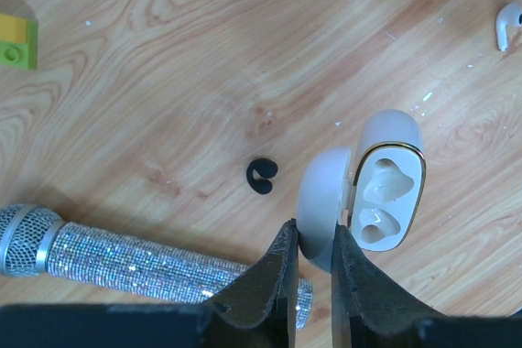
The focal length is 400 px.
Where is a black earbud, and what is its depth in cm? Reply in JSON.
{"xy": [263, 166], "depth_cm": 29.5}
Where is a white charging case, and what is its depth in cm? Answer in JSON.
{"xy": [371, 202], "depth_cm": 13.8}
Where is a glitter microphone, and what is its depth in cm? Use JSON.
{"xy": [31, 244], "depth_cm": 25.7}
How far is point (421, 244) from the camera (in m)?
0.330
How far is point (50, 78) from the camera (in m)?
0.272
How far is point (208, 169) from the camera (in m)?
0.298
